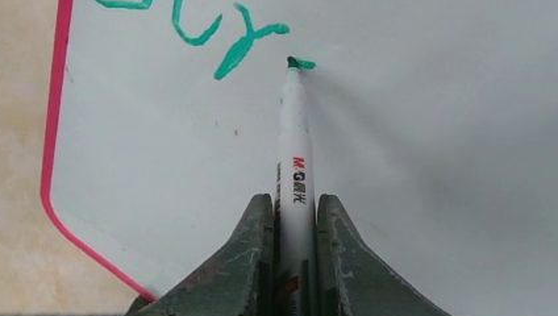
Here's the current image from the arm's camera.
The distance between the lens and pixel [134, 67] is 0.22 m.
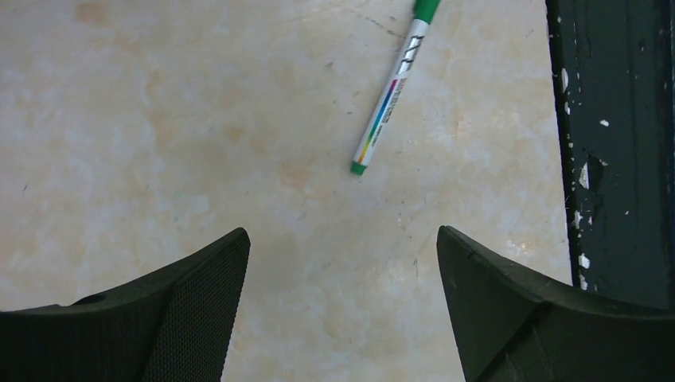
The distance between the lens and pixel [655, 23] is 0.21 m.
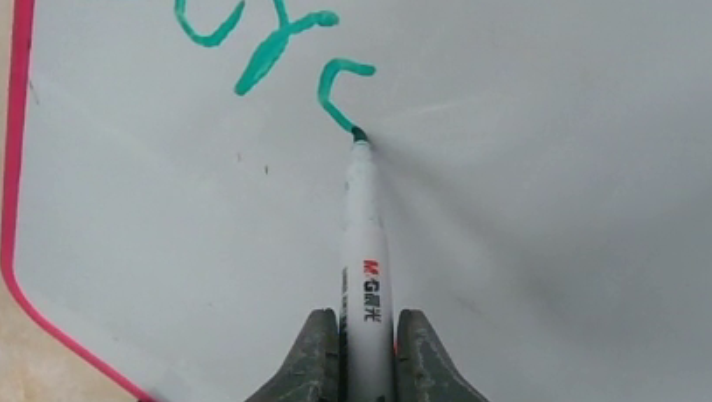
The distance between the lens and pixel [140, 166] is 0.23 m.
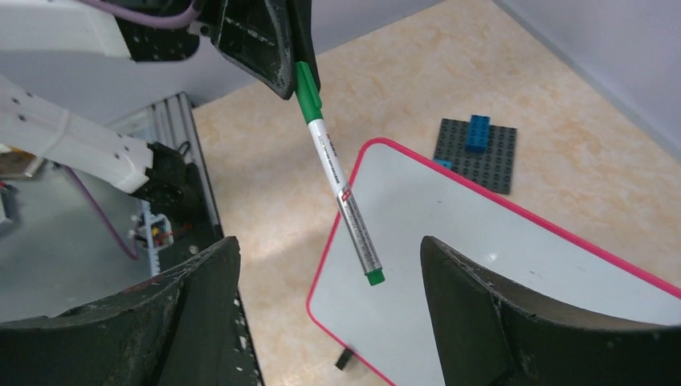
The distance between the lens and pixel [647, 234] is 0.49 m.
